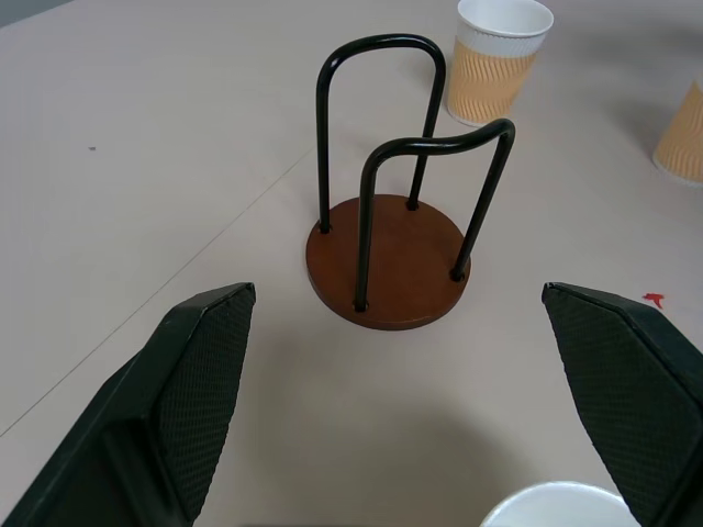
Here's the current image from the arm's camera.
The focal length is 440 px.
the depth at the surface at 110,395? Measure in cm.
6.2 cm

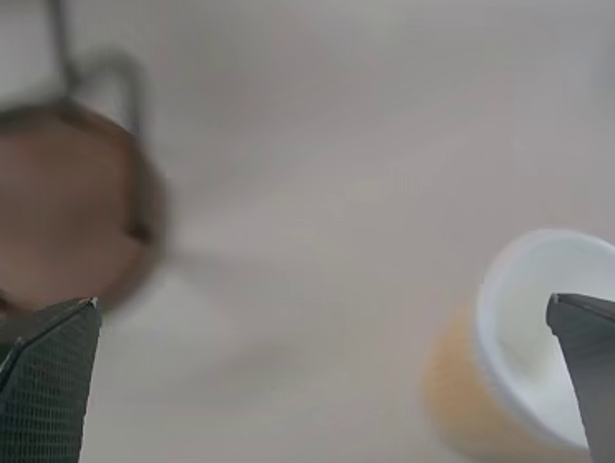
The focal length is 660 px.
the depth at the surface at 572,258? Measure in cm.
23.9 cm

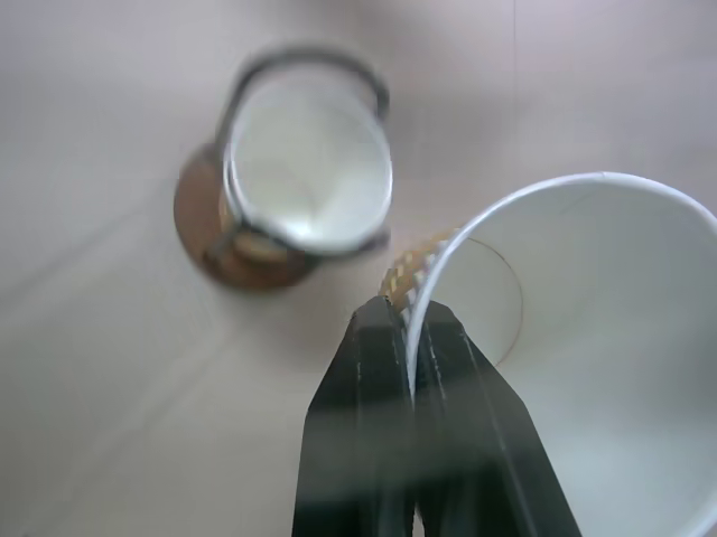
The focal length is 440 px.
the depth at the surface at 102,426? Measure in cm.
24.1 cm

